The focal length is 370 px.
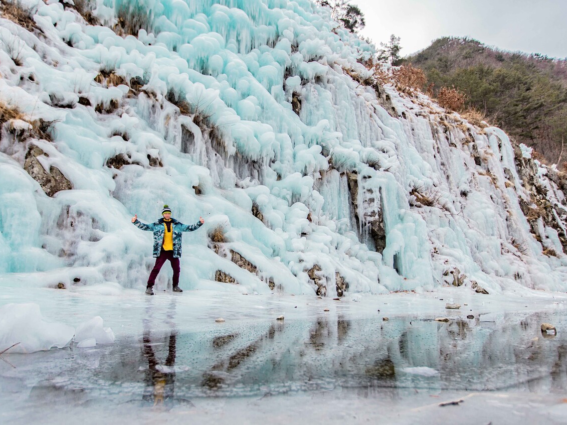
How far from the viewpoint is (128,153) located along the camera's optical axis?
5.26 meters

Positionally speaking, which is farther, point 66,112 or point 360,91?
point 360,91

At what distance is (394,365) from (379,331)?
1006mm

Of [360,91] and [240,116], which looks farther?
[360,91]

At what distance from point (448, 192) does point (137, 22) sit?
30.9ft

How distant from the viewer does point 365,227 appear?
800cm

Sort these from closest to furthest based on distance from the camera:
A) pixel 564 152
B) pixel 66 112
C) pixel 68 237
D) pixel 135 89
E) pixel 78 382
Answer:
pixel 78 382 → pixel 68 237 → pixel 66 112 → pixel 135 89 → pixel 564 152

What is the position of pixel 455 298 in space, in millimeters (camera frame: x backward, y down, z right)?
(-5962, 1388, 2768)

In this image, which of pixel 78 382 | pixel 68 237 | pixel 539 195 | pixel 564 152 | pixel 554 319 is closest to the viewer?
pixel 78 382

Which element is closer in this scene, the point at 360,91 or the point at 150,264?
the point at 150,264

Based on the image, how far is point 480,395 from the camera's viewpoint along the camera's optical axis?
1183mm

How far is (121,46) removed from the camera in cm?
636

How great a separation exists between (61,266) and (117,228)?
0.72 m

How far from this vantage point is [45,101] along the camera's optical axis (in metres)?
5.06

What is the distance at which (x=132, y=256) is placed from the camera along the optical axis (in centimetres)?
441

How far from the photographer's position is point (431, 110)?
45.4 feet

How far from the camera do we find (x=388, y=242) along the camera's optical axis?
788 cm

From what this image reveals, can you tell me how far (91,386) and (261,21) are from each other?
889 centimetres

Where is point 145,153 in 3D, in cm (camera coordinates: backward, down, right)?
(-540, -87, -202)

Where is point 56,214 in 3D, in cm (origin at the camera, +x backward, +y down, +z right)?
(-419, 3, -259)

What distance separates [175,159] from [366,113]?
593 cm

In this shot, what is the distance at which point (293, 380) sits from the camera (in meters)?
1.33

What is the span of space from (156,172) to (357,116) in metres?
5.99
